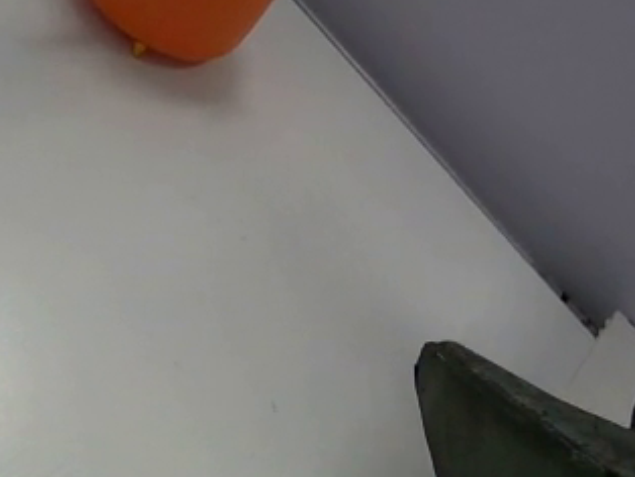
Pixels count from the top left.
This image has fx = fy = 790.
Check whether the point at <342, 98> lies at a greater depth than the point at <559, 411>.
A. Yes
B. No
A
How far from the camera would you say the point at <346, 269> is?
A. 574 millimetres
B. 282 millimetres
A
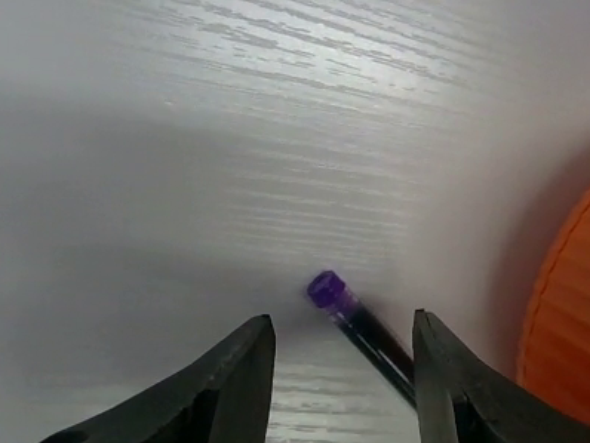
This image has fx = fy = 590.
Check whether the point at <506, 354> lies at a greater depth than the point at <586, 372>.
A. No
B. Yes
B
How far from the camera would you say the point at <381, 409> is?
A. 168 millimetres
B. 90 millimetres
A
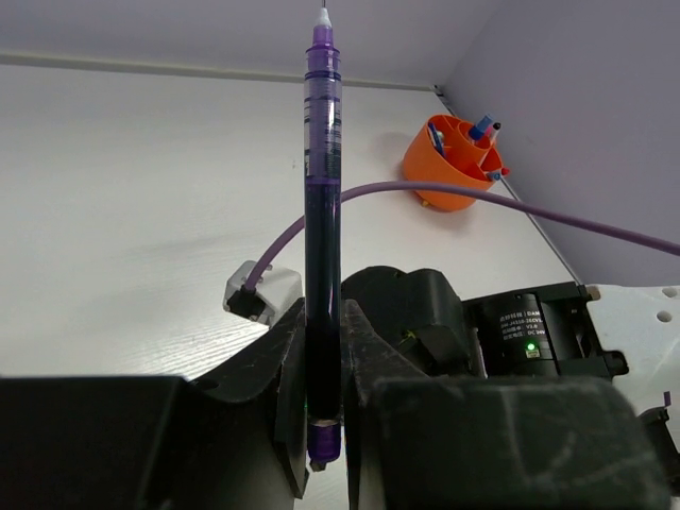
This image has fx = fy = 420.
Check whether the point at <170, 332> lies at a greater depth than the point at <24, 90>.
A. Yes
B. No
B
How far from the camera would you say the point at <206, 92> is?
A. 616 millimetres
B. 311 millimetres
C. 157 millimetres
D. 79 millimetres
A
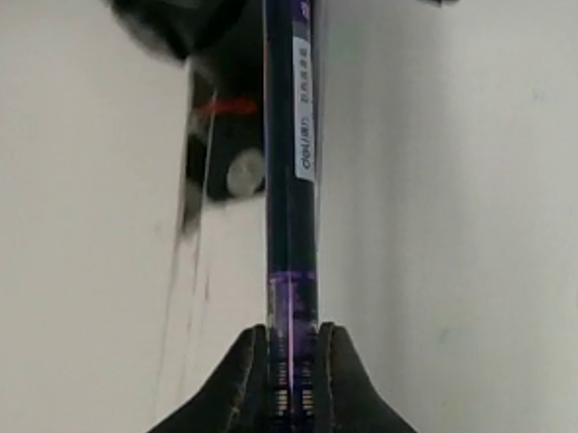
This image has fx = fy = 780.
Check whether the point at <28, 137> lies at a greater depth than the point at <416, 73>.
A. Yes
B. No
A
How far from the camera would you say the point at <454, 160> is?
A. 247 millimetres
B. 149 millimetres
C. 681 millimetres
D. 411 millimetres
D
